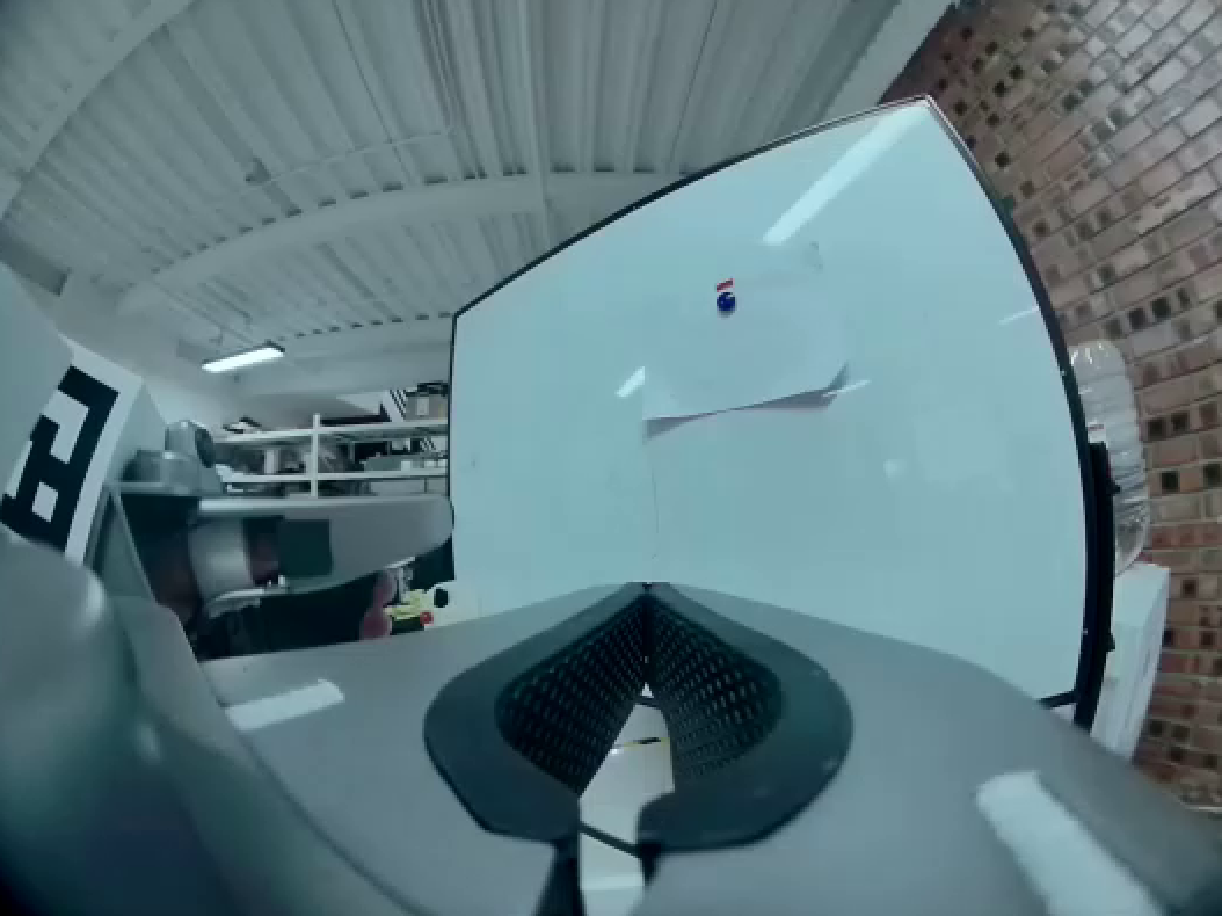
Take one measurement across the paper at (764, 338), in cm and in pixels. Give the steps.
Physical size ≈ 27.8 cm
Endpoints: (648, 358), (843, 326)
Size in the image = √((843 - 648)² + (358 - 326)²) = 198 px
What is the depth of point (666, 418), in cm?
51.3
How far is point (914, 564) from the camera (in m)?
0.328
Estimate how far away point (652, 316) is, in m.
0.540
